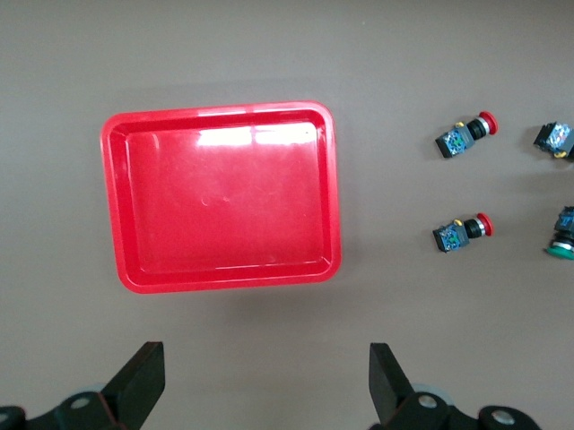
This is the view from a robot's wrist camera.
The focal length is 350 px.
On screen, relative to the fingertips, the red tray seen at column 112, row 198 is higher.
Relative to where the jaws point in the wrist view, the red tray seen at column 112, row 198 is 6.2 cm up.
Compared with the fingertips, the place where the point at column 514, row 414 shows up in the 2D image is lower.
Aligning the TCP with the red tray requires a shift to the left.
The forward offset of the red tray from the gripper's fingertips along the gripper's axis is 34.3 cm.
